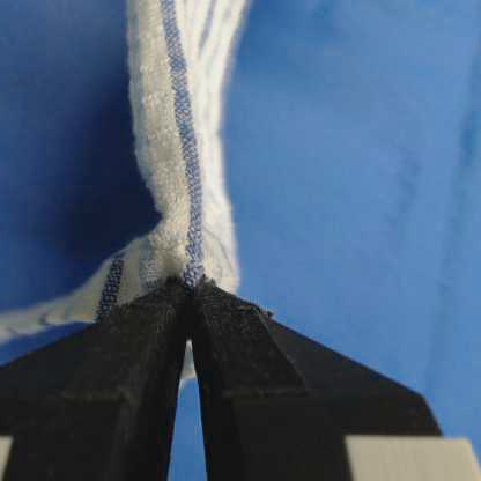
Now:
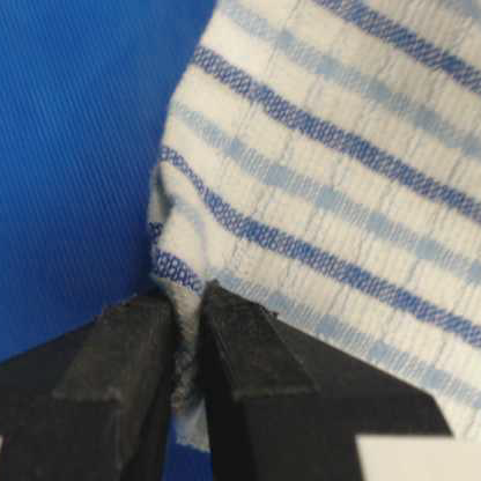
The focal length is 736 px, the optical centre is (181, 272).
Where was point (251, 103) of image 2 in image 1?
out of view
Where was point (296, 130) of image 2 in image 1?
out of view
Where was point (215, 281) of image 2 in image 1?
moved
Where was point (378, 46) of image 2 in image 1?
out of view
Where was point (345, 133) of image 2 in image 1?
out of view
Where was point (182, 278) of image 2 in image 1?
moved
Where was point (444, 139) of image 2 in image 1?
out of view
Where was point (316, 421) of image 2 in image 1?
on the gripper
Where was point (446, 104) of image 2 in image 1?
out of view
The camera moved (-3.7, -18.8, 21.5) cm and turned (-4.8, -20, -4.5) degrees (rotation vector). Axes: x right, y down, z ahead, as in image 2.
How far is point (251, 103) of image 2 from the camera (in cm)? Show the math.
Match in image 1: out of view, so can't triangulate
Depth ≈ 15.1 cm
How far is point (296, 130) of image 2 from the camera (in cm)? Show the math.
Match in image 1: out of view, so can't triangulate
Depth ≈ 15.0 cm
